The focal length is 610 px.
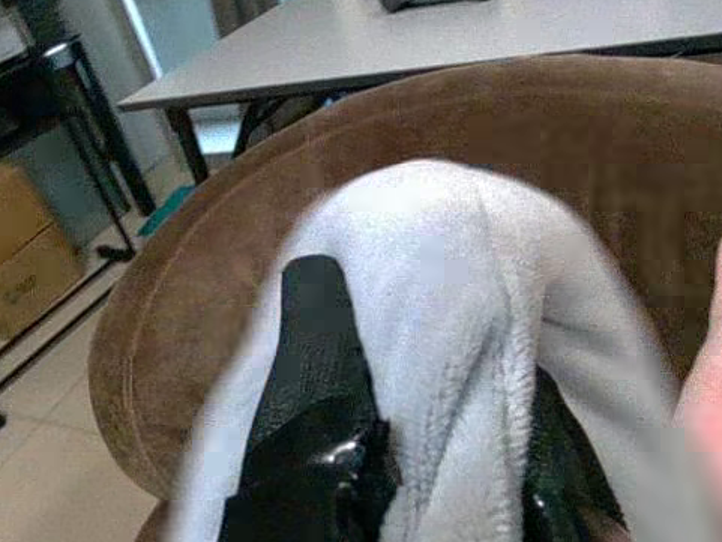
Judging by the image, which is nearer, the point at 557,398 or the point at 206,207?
the point at 557,398

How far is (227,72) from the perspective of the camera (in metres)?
0.947

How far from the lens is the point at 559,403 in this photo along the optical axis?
6.5cm

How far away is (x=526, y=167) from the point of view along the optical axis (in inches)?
23.39

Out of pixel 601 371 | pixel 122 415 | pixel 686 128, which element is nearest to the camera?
pixel 601 371

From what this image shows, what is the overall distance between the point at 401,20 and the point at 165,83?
1.326 ft

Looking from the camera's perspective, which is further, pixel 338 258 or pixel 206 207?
pixel 206 207

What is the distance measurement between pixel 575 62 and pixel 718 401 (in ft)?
1.226

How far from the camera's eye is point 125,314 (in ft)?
2.121

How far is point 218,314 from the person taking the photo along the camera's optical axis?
25.78 inches

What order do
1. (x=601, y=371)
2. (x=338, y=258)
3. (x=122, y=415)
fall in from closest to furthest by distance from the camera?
(x=338, y=258), (x=601, y=371), (x=122, y=415)

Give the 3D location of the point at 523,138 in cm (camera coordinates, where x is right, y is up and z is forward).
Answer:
(16.0, 13.0, 59.6)

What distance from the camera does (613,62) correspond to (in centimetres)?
59.4

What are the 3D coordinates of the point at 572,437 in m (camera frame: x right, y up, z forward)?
(0.022, -0.017, 0.064)

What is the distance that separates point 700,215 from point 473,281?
527 mm

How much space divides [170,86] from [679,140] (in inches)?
29.90

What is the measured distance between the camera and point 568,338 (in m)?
0.101

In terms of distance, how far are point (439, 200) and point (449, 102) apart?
0.594m

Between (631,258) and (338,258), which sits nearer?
(338,258)

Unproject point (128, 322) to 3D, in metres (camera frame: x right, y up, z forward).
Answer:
(-0.246, -0.054, 0.642)

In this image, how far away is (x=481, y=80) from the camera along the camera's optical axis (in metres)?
0.639

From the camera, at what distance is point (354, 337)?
0.222 feet

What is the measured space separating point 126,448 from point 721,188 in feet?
2.025
